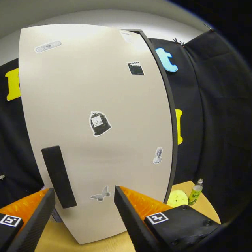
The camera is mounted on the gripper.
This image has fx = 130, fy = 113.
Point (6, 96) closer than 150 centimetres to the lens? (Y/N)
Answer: Y
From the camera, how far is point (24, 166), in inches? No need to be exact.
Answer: ~24 inches
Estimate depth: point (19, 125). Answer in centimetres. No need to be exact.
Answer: ~63 centimetres
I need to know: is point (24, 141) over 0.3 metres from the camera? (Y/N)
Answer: Y
